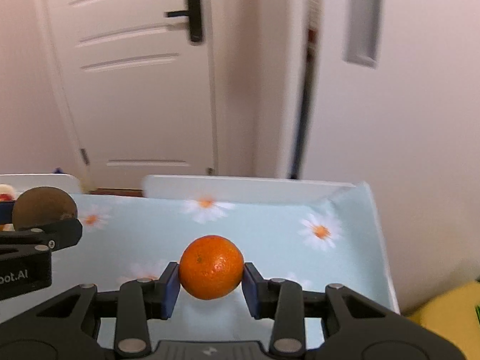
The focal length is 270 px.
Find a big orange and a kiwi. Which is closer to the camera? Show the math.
Big orange: at (212, 262), depth ≈ 12.8 cm
Kiwi: at (38, 206), depth ≈ 15.1 cm
Depths: 12.8 < 15.1
Closer: big orange
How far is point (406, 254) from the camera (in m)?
0.501
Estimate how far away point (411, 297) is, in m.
0.654
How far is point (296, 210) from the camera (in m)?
0.318
